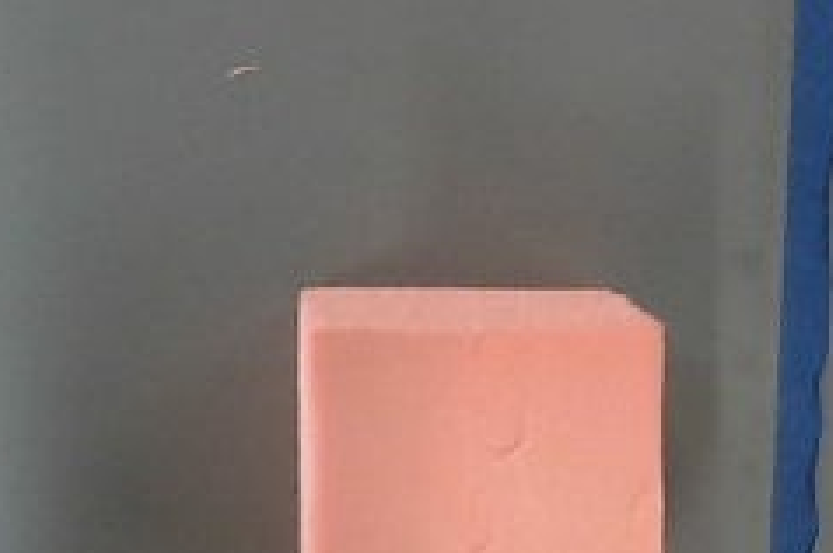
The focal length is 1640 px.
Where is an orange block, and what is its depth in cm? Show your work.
Location: (481, 425)
Edges: (302, 505), (659, 505)
Size in pixels = 659 - 302 = 357 px
True size ~ 5.7 cm
Distance = focal length * true size / size in pixels = 1640 * 5.7 / 357 = 26.2 cm
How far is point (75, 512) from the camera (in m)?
0.320
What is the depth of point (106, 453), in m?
0.319
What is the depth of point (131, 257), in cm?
31.7
